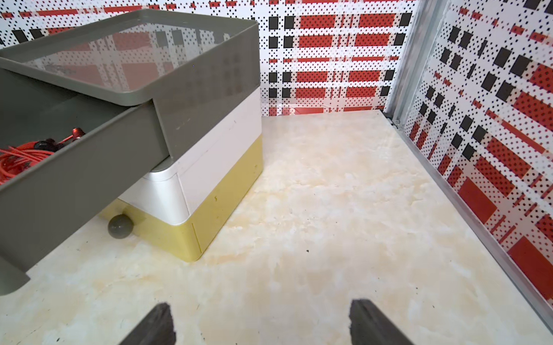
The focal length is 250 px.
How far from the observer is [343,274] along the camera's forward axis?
327mm

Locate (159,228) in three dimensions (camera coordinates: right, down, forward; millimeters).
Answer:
(-139, 62, 292)

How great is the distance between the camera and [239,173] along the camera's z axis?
1.203 ft

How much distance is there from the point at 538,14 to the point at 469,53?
10.0cm

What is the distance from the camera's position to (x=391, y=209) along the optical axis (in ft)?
1.34

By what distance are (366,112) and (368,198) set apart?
0.28 meters

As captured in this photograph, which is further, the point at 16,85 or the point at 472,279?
the point at 472,279

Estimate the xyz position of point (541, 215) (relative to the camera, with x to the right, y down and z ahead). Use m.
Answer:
(0.330, 0.051, 0.341)

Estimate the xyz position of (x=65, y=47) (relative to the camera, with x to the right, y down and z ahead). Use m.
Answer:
(-0.247, -0.136, 0.281)

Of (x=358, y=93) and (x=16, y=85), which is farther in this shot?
(x=358, y=93)

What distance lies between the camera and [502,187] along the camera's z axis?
1.275 ft

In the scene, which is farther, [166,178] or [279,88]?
[279,88]

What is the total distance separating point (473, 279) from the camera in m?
0.33

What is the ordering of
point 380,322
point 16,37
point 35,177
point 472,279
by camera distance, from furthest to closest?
point 16,37 → point 472,279 → point 35,177 → point 380,322

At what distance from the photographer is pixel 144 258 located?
1.082ft

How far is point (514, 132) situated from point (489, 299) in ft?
0.69

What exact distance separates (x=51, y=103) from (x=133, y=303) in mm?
243

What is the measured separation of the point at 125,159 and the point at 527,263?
498mm

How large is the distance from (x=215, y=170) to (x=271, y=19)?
1.103 ft

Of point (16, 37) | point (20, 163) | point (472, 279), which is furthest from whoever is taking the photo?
point (16, 37)

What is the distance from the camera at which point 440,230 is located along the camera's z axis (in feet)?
1.25

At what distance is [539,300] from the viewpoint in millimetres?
340

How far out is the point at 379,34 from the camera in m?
0.53
